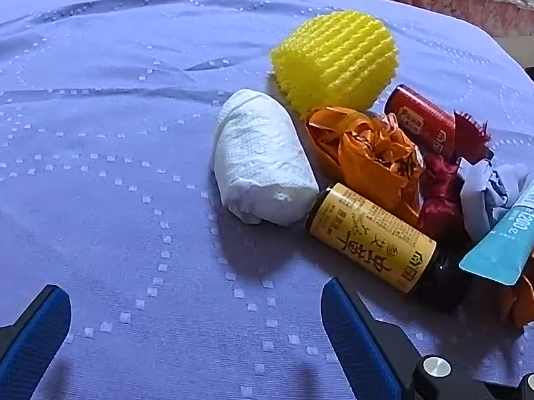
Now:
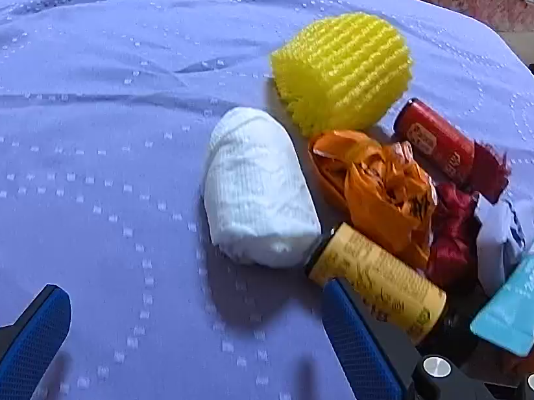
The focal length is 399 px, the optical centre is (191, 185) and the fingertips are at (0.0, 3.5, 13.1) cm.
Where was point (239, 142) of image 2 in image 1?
[243, 115]
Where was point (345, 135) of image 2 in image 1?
[337, 110]
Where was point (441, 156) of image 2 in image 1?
[428, 134]
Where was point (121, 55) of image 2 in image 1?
[135, 56]
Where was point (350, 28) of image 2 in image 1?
[340, 22]
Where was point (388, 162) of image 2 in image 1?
[375, 130]
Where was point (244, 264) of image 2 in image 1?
[252, 223]
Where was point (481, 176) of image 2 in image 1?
[464, 144]
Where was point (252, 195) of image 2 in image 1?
[256, 155]
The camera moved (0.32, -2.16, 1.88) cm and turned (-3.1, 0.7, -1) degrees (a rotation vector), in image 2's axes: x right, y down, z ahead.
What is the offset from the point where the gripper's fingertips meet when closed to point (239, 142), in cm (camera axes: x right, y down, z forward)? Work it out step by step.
In image 1: (243, 115)
Lens distortion: small
Without the rotation = (243, 115) rotated by (3.1, -0.7, 1) degrees = (240, 94)
Parallax in y = 94 - 142 = -48 px
Pixels from centre = 94 - 185 = -91 px
Depth = (focal length · move down - pixels from centre · move ahead) / parallax = (399 · (-2.16) - (-91) · 1.88) / (-48) = (-861.84 - (-171.08)) / (-48) = -690.76 / (-48) = 14.4 cm
Right of the camera = (x - centre x) · depth / focal length = (239 - 191) · 14.4 / 399 = 1.7 cm
Down from the camera = (y - centre y) · depth / focal length = (142 - 185) · 14.4 / 399 = -1.6 cm
From the fingertips = (right, down, depth) - fingertips = (1.7, -1.6, 14.4) - (0.0, 3.5, 13.1) = (1.7, -5.1, 1.3) cm
Between the fingers? no
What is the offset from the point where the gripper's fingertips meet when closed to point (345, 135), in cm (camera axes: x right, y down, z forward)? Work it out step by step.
In image 1: (337, 110)
Lens distortion: small
Without the rotation = (337, 110) rotated by (3.1, -0.7, 1) degrees = (335, 90)
Parallax in y = 90 - 135 = -45 px
Pixels from centre = 90 - 185 = -95 px
Depth = (focal length · move down - pixels from centre · move ahead) / parallax = (399 · (-2.16) - (-95) · 1.88) / (-45) = (-861.84 - (-178.6)) / (-45) = -683.24 / (-45) = 15.2 cm
Right of the camera ≈ 6.2 cm
Down from the camera ≈ -2.0 cm
From the fingertips = (right, down, depth) - fingertips = (6.2, -2.0, 15.2) - (0.0, 3.5, 13.1) = (6.2, -5.5, 2.1) cm
Between the fingers? no
